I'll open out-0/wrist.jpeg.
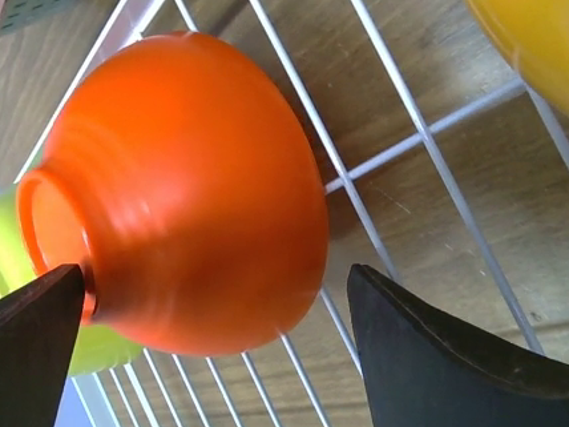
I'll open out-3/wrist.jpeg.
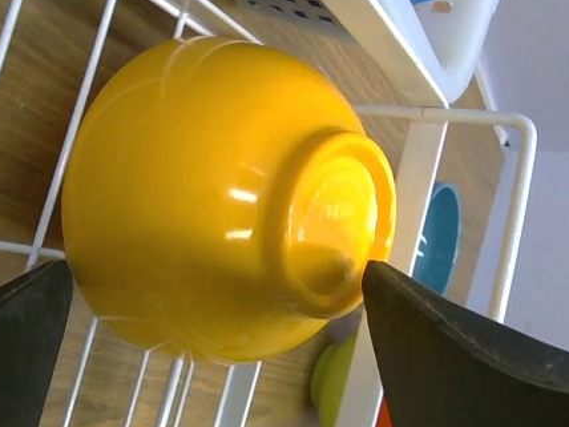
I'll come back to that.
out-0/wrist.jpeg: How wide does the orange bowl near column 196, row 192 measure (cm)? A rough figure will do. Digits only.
10

